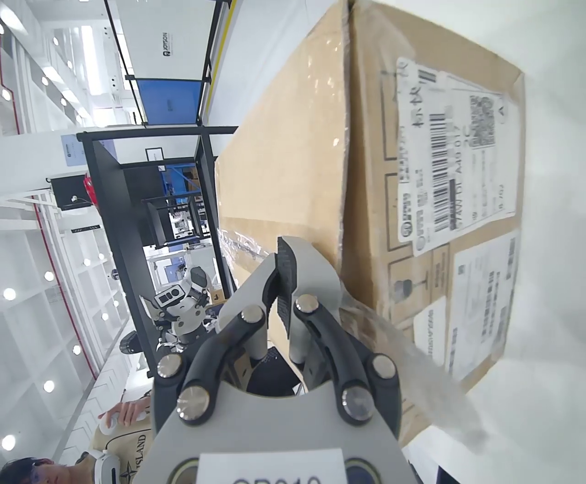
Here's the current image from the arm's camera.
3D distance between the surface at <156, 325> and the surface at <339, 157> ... 44.1 centimeters
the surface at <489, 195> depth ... 13.0 centimeters
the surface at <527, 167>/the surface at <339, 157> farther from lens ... the surface at <527, 167>
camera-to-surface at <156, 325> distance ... 39.6 centimeters
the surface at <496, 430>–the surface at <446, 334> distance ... 19.6 centimeters
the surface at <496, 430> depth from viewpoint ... 20.6 centimeters
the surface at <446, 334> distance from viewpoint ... 13.3 centimeters
